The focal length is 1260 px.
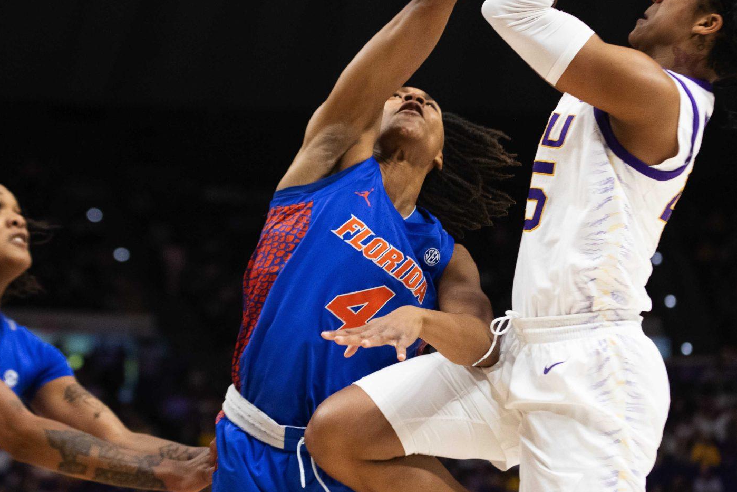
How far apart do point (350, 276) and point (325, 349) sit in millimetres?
235

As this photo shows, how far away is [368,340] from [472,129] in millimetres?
1651

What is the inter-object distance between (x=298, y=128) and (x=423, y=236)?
1527 cm

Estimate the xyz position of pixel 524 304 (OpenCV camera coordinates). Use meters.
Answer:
(0.42, 0.16, 3.36)

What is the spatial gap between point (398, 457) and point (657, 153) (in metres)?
1.09

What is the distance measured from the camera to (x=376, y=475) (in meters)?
3.45

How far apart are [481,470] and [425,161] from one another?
1401 centimetres

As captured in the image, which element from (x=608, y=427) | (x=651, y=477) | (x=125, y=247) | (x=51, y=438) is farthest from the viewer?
(x=125, y=247)

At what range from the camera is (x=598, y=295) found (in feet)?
10.7

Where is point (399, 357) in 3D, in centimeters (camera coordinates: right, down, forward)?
(9, 32, 361)

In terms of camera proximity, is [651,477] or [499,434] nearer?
[499,434]

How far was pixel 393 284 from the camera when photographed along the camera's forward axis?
387 centimetres

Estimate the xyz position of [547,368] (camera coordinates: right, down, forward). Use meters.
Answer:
(0.46, 0.32, 3.25)

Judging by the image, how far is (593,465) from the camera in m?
3.14

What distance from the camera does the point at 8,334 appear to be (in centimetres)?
442

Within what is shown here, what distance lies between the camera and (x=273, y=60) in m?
17.9

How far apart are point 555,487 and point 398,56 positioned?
1387mm

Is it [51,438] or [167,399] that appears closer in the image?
[51,438]

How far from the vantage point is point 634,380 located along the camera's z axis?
10.6 feet

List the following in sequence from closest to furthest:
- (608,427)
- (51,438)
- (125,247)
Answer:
(608,427) < (51,438) < (125,247)

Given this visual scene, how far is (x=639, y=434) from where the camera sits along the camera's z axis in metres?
3.21

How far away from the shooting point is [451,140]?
4609 mm

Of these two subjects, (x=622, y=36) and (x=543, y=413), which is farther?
(x=622, y=36)
